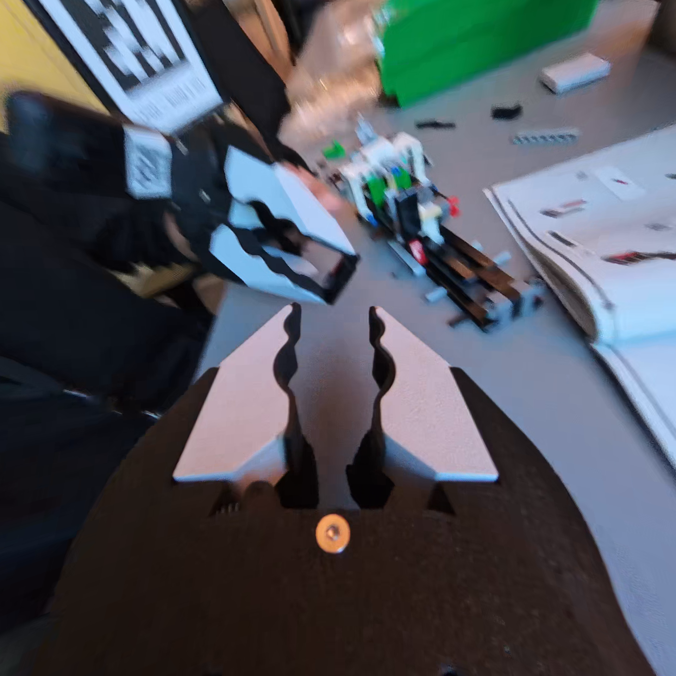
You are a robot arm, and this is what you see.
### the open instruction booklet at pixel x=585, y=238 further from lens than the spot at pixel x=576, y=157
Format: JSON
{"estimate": false}

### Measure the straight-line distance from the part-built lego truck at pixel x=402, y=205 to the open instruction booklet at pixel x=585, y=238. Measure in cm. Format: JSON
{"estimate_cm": 12.9}

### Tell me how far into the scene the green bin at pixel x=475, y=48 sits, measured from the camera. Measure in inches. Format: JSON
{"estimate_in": 16.0}

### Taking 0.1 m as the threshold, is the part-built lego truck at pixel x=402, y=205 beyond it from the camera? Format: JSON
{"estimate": true}

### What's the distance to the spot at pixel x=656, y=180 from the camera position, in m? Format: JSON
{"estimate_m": 0.211}

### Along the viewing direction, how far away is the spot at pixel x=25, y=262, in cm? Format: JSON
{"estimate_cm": 27.0}

